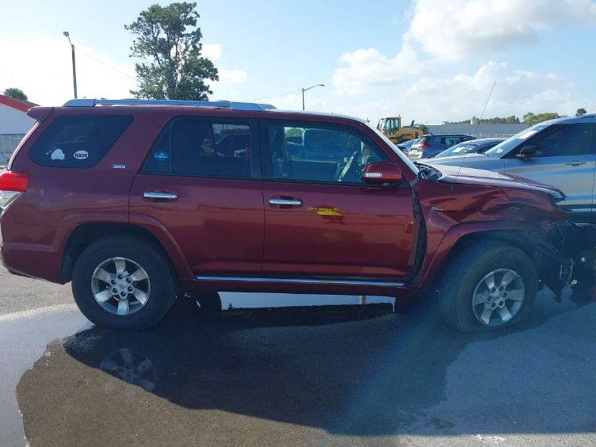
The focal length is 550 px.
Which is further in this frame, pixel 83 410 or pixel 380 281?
pixel 380 281

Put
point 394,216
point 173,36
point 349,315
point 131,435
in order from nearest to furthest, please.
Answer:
point 131,435, point 394,216, point 349,315, point 173,36

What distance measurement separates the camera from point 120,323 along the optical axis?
15.7 ft

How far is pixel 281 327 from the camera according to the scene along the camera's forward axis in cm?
502

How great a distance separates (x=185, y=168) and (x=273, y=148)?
0.75 m

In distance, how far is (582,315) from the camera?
526 centimetres

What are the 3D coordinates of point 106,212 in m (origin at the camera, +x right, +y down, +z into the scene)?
(-1.58, -0.09, 4.53)

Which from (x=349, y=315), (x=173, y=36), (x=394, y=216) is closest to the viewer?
(x=394, y=216)

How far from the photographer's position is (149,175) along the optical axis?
4.57 metres

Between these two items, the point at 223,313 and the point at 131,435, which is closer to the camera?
the point at 131,435

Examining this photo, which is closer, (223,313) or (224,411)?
(224,411)

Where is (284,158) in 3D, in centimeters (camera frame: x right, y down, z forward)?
(-11, -56, 466)

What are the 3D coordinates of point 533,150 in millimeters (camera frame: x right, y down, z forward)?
(3605, -1108, 8304)

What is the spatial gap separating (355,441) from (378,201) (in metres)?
1.99

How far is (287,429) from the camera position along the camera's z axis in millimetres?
3298

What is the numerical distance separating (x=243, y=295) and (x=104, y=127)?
2.33m

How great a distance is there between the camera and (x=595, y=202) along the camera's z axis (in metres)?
8.33

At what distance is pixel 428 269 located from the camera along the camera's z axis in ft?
14.9

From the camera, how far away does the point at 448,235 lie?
4503 mm

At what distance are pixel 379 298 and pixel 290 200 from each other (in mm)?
1912

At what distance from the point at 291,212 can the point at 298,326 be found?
1197mm

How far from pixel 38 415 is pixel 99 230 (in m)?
1.67

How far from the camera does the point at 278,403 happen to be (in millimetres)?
3612
